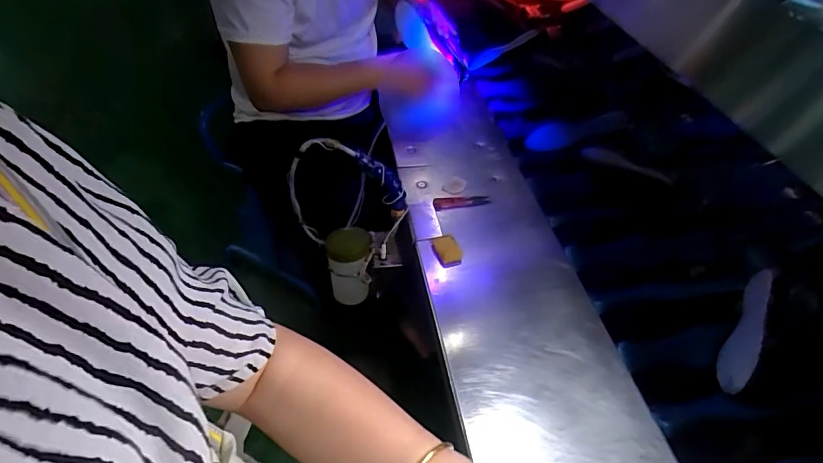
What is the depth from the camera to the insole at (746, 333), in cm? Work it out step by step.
Opposite edges: (773, 271), (724, 391)
True size parallel to the image plane ~ 19.0 cm
Size in the image = sqrt((773 - 724)**2 + (391 - 271)**2) = 130 px
Focal length ~ 460 px
Depth = focal length * true size / size in the image = 460 * 19.0 / 130 = 67.2 cm
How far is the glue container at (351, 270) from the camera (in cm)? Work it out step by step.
Opposite edges: (348, 227), (350, 305)
True size parallel to the image plane ~ 13.9 cm
Size in the image = sqrt((350 - 348)**2 + (305 - 227)**2) = 78 px
Depth = focal length * true size / size in the image = 460 * 13.9 / 78 = 82.0 cm
